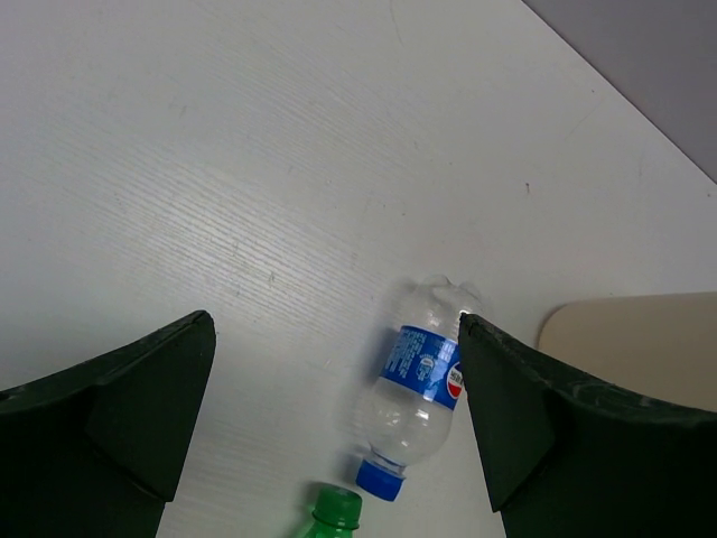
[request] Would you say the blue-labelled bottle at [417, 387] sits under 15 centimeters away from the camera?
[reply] no
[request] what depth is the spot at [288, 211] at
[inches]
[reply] Its depth is about 12.4 inches.
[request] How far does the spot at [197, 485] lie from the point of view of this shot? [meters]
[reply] It's 0.280 meters away.
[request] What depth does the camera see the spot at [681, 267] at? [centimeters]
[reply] I'd say 50.3 centimeters.
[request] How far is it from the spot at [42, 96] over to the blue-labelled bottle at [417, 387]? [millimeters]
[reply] The distance is about 292 millimeters.
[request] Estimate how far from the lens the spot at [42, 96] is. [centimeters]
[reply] Approximately 25.8 centimeters.
